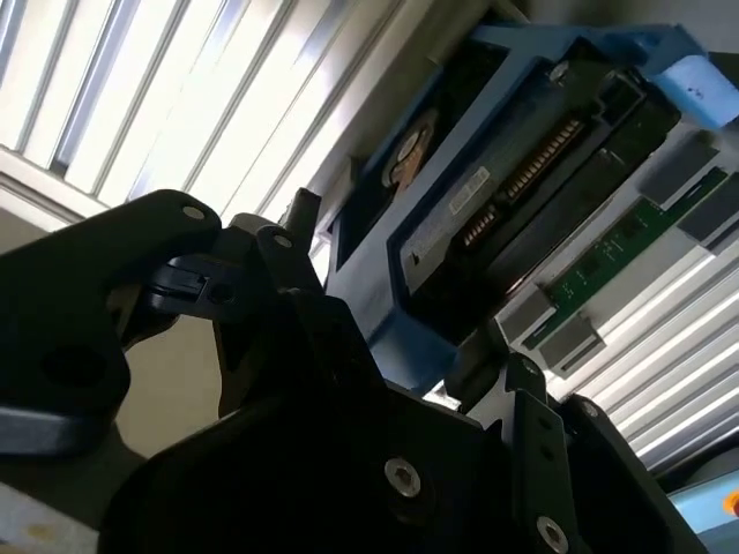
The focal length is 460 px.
**So is the disk at [508, 196] further from the camera than 5 inches, would you say?**
no

**Is the surface at [530, 391] farther from the camera than the surface at [667, 503], or is it the other way around?**
the surface at [530, 391]

**the depth at the surface at [222, 38]?**
approximately 8.5 inches

**Estimate, in the real 3D scene, the distance from the disk at [508, 196] to the surface at [530, 391].**
approximately 1.9 inches

